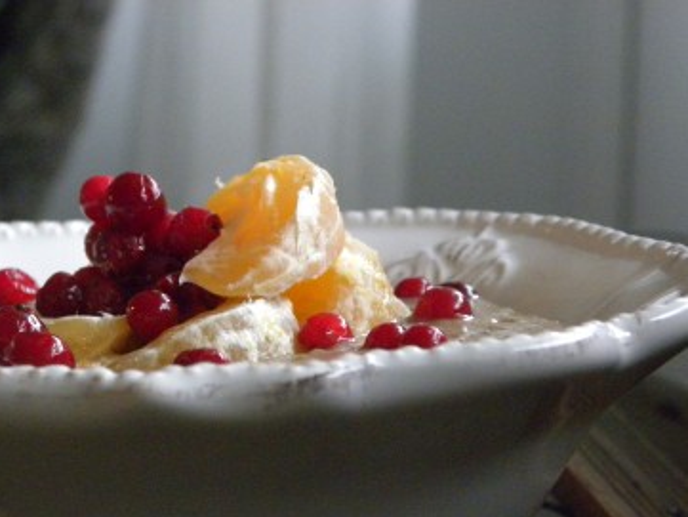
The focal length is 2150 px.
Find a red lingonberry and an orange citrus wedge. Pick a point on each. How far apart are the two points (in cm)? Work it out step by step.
Red lingonberry: at (39, 351), depth: about 35.5 cm
Orange citrus wedge: at (271, 229), depth: about 37.9 cm
Difference across the image: about 4.4 cm
Depth difference = 37.9 - 35.5 = 2.4 cm
Total distance = sqrt(difference across the image^2 + depth difference^2) = sqrt(4.4^2 + 2.4^2) = 5.0 cm
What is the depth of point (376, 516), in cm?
32.5
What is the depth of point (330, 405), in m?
0.304
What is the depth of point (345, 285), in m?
0.394
